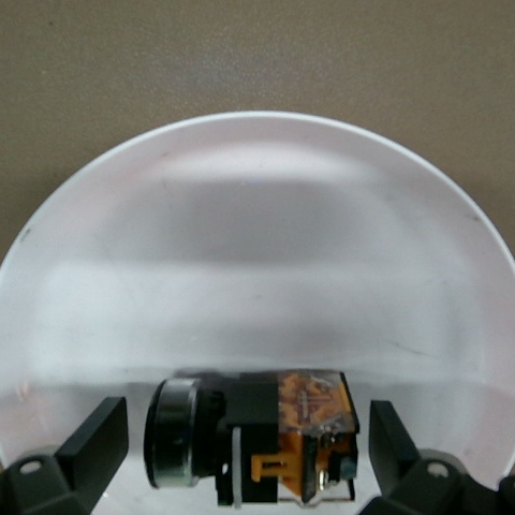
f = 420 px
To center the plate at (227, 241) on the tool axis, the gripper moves 0.007 m left and 0.068 m up.
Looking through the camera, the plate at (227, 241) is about 0.142 m away.
